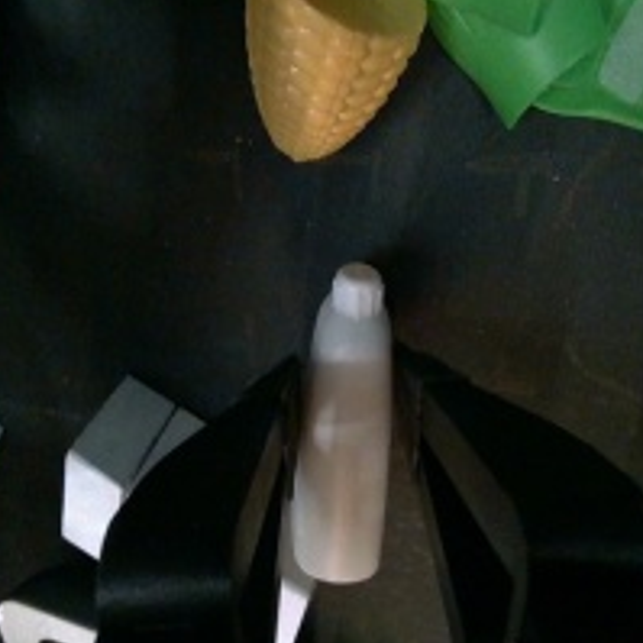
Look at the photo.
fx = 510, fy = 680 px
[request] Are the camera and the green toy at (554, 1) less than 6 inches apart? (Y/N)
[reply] Y.
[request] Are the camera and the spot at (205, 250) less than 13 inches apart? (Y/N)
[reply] Y.
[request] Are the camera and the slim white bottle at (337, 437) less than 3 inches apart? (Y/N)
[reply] N.
